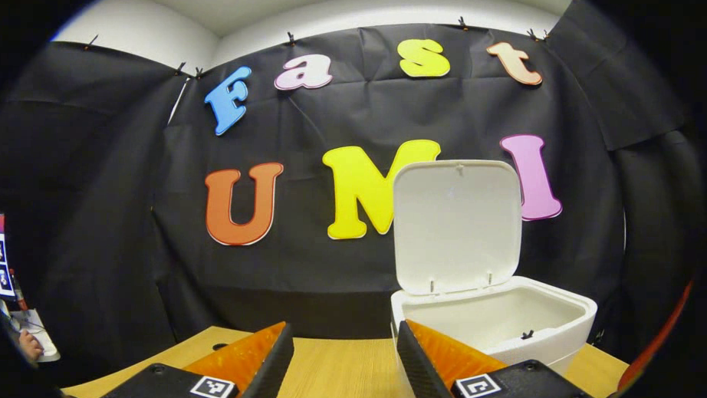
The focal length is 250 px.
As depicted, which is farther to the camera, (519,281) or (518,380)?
(519,281)

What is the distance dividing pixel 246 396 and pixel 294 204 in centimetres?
65.2

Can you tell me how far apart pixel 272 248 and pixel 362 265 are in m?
0.262

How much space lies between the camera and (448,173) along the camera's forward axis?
29.1 centimetres

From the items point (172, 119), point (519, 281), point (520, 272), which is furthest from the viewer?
point (172, 119)

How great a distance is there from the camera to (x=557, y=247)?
0.519 metres

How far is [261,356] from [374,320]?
566mm

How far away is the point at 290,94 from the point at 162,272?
840 millimetres

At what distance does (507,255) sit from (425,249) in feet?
0.394

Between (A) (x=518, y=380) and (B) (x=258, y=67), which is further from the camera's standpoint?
(B) (x=258, y=67)

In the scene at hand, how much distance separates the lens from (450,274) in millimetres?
282

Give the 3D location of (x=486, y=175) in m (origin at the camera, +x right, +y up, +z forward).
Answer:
(0.174, 0.040, 0.288)

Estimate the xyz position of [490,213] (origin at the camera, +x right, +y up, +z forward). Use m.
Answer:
(0.178, -0.017, 0.285)

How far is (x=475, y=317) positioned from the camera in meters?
0.262

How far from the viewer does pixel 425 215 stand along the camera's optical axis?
290 millimetres

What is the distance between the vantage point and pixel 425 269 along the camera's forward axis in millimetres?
284

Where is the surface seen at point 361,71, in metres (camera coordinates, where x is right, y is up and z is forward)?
(0.031, 0.514, 0.762)

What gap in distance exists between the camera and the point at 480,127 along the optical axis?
2.131 feet

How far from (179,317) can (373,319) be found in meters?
0.688

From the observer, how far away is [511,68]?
0.645 meters

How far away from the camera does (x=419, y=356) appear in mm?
92

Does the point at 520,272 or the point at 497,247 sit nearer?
the point at 497,247

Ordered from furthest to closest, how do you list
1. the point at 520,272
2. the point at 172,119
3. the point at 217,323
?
the point at 172,119
the point at 217,323
the point at 520,272
